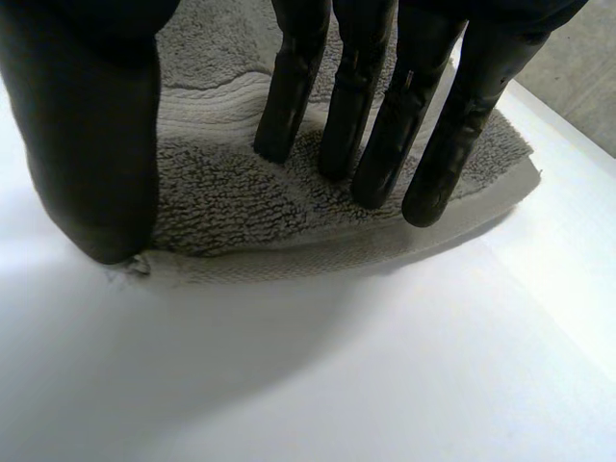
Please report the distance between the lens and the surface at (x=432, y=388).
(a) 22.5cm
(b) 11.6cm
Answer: b
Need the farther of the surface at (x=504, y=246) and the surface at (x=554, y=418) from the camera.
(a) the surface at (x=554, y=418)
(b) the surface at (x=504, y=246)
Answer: b
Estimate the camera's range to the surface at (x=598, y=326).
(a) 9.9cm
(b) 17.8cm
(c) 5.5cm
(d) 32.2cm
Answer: b
